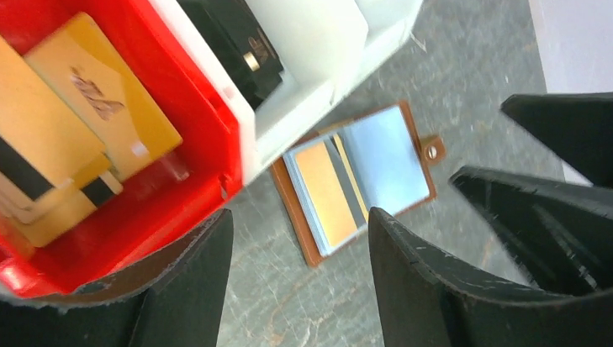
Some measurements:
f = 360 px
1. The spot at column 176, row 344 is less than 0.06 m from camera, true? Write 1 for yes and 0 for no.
0
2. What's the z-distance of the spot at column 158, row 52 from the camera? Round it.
Around 0.18 m
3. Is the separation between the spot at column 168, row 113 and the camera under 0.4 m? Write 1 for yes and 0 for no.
1
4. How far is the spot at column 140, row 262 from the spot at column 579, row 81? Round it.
Around 0.78 m
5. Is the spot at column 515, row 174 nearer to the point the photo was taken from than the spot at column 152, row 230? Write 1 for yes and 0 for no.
1
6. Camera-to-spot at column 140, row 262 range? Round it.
Around 0.09 m
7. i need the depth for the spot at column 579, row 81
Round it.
Around 0.63 m
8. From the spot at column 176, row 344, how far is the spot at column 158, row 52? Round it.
Around 0.15 m
